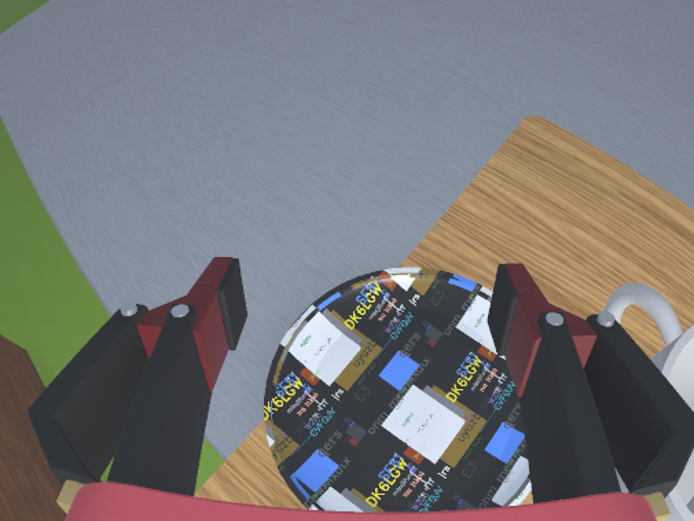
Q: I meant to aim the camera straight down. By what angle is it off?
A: Around 30 degrees.
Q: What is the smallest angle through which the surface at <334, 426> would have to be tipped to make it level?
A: Around 0 degrees.
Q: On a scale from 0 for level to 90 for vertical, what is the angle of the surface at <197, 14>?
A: Around 0 degrees.
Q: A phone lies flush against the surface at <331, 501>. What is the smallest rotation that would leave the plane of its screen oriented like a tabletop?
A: Around 26 degrees.
